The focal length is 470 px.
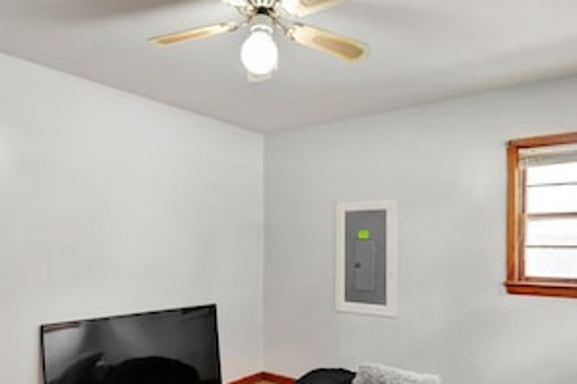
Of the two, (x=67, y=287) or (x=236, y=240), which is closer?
(x=67, y=287)

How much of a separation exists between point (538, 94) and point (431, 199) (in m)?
0.99

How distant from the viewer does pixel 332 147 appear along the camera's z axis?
14.3ft

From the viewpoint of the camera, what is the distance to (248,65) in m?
2.06

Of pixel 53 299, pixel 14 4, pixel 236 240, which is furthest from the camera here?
pixel 236 240

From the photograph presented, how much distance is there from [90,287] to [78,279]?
4.0 inches

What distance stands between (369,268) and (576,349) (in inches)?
63.6

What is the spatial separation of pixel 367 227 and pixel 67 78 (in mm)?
2474

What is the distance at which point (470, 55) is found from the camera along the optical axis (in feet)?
9.62

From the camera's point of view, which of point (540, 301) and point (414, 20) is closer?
point (414, 20)

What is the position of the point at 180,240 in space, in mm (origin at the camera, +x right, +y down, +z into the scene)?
(-893, 443, 3926)

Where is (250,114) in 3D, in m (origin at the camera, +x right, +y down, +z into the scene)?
(-0.31, -0.61, 4.17)

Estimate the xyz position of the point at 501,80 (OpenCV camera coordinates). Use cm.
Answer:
(144, -70, 333)

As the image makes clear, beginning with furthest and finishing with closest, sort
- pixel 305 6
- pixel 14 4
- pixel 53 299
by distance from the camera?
pixel 53 299, pixel 14 4, pixel 305 6

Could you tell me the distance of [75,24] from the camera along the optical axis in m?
2.62

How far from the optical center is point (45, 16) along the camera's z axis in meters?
2.53

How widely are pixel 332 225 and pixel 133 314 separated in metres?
1.85

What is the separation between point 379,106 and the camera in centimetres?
394

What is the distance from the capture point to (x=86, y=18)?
8.36 ft

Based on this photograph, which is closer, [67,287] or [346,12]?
[346,12]

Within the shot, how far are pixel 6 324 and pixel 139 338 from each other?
90 cm

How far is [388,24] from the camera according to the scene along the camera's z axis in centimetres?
256

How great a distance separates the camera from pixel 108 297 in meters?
3.36
